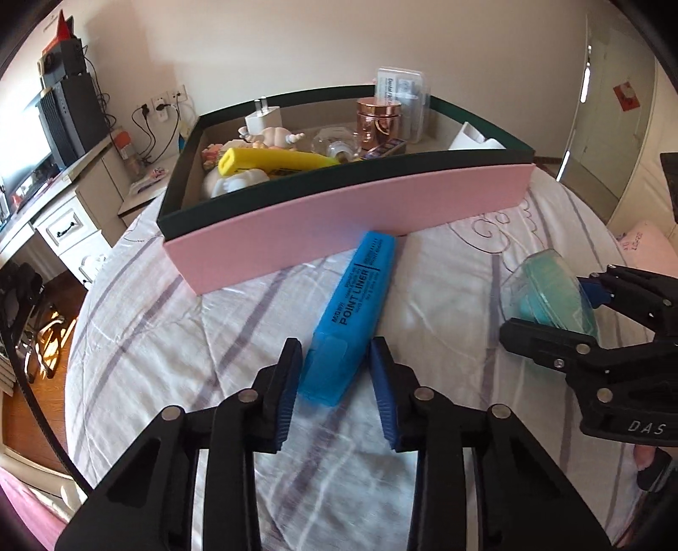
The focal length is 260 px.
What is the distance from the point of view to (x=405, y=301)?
5.46 inches

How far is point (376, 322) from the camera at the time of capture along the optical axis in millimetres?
123

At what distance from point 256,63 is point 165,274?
122.2 cm

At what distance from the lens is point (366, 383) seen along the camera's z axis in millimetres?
112

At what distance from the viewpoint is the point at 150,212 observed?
0.213 metres

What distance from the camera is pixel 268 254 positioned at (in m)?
0.145

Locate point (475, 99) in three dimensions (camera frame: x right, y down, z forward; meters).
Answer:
(0.971, -1.224, 1.265)

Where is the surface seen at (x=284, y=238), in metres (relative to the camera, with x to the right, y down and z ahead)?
(-0.027, -0.022, 0.141)

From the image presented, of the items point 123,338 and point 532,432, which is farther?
point 123,338

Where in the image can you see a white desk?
[63, 220]

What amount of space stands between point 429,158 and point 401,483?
0.541 feet

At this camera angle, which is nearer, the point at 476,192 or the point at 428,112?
the point at 476,192

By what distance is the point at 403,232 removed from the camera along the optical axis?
0.558 feet

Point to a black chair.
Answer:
(25,305)

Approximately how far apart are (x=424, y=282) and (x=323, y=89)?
0.925ft

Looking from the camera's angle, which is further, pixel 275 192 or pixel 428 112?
pixel 428 112

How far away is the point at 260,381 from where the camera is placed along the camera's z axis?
0.091 meters

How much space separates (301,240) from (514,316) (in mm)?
127

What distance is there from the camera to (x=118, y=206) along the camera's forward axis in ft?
2.572
